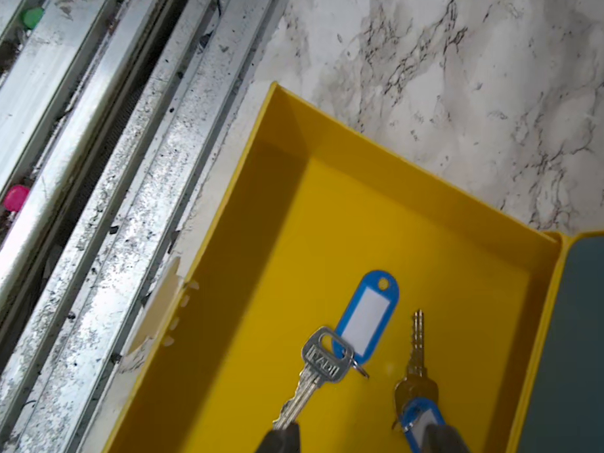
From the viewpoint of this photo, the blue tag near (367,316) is 0.232m away.
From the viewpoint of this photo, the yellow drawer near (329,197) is 0.236m away.
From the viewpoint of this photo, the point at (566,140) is 0.268m away.
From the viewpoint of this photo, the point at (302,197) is 0.234m away.
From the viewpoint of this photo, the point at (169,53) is 0.248m away.
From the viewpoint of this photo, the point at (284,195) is 0.232m away.
